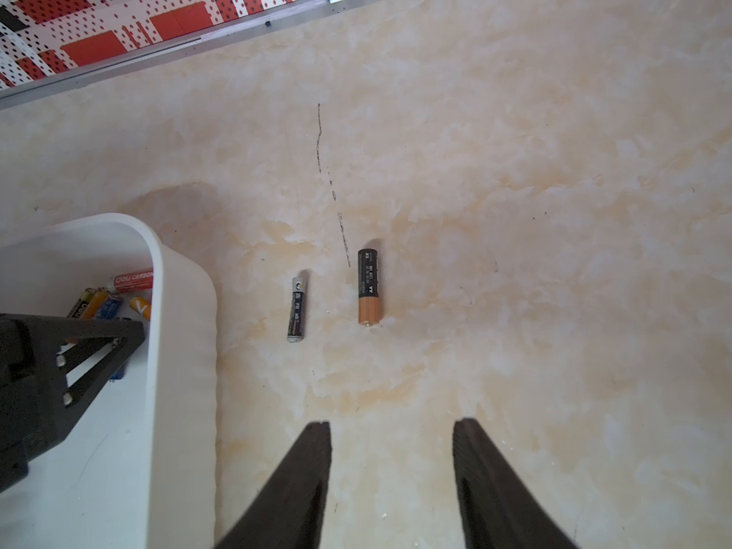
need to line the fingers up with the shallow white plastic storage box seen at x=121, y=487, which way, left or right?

left

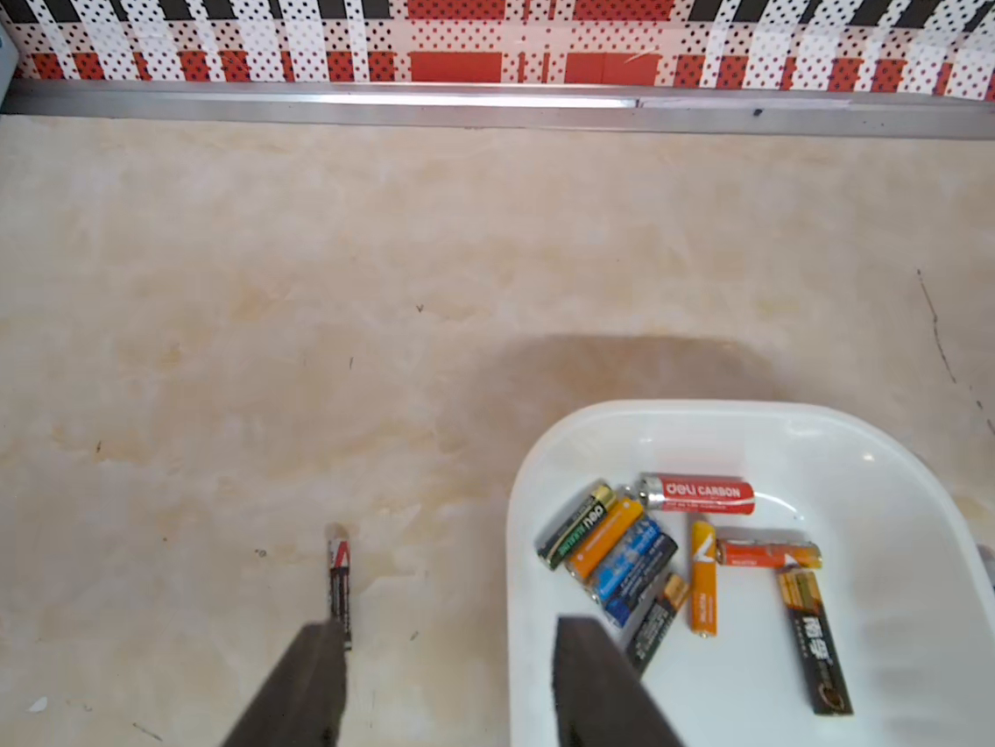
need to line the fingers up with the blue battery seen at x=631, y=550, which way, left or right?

right

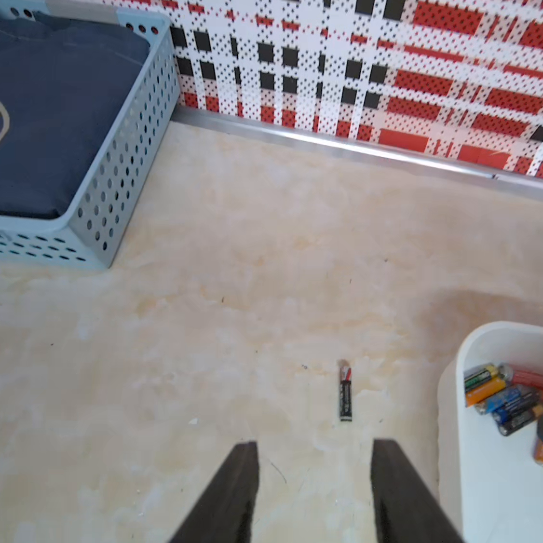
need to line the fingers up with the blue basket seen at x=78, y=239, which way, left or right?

left

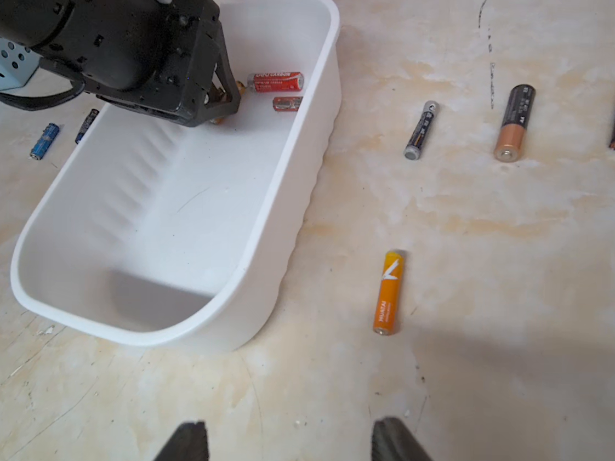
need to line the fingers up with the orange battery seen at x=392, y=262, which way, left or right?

right

